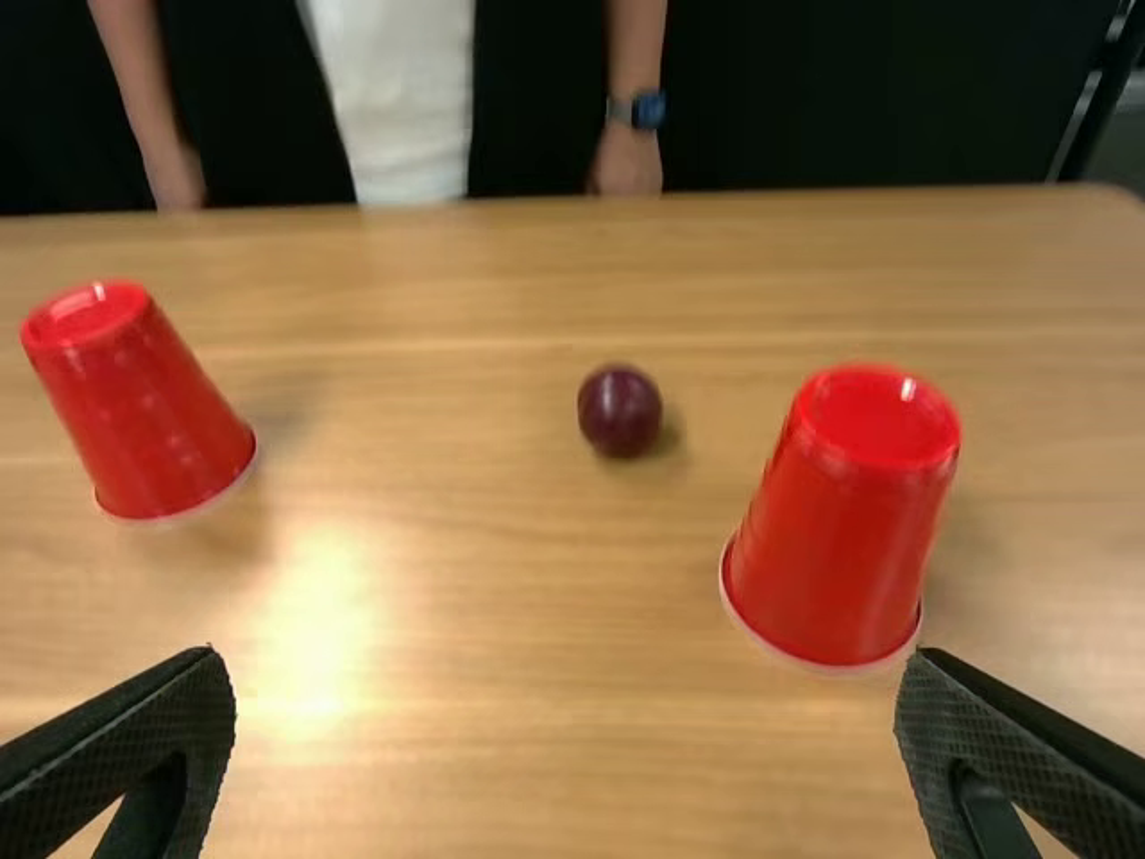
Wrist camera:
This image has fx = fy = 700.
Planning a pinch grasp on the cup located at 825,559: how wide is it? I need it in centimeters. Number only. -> 7.0
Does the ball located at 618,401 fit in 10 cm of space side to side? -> Yes.
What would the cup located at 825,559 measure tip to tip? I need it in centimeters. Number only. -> 13.6
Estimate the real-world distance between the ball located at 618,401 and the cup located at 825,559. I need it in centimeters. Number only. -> 15.2
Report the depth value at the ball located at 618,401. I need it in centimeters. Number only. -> 39.2
